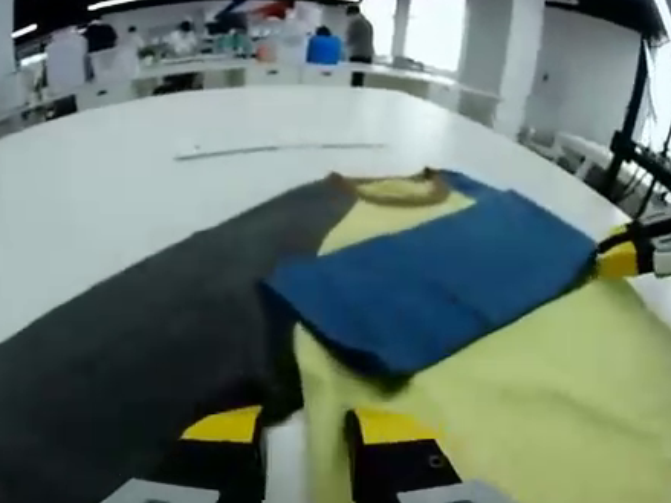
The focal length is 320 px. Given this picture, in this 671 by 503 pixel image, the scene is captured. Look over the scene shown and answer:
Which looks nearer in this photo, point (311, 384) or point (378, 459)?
point (378, 459)

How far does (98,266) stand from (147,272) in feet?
0.151

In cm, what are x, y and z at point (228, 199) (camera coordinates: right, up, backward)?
(-9.1, 4.6, -26.6)

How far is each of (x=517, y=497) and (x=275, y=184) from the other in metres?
0.297

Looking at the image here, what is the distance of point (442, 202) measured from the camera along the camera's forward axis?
0.296 metres

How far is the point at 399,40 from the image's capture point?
473.5cm

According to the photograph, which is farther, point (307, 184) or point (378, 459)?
point (307, 184)

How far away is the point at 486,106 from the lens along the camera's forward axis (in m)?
3.298

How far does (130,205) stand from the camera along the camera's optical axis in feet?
0.809

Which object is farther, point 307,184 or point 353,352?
point 307,184

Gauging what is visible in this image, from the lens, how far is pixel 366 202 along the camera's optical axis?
0.273 metres

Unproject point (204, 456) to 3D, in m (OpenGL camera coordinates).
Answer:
(-0.035, -0.056, -0.071)

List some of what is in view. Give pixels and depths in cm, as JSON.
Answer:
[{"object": "garment", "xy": [263, 324], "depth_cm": 15.6}, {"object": "white table", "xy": [80, 205], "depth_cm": 24.4}]

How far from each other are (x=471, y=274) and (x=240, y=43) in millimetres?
5448

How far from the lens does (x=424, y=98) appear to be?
265.0 cm

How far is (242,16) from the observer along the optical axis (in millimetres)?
4340

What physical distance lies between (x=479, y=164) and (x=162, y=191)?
42.0 centimetres

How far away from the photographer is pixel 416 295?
17.8 centimetres
